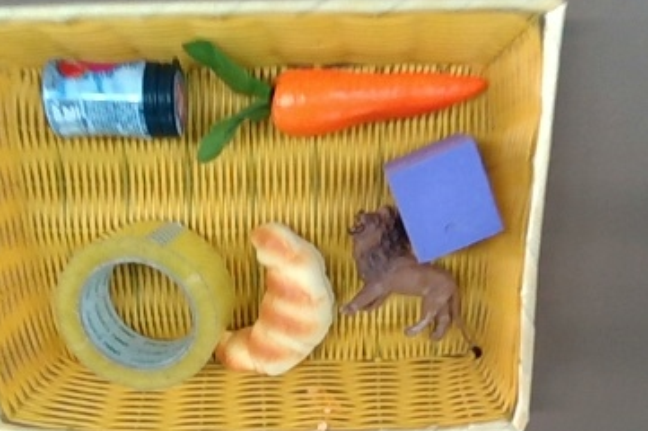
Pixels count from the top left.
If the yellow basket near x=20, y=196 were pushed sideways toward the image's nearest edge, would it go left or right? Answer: left
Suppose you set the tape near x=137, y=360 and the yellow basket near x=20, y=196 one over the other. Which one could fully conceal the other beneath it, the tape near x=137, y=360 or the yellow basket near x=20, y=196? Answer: the yellow basket
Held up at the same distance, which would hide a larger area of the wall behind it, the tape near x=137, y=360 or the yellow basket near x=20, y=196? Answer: the yellow basket
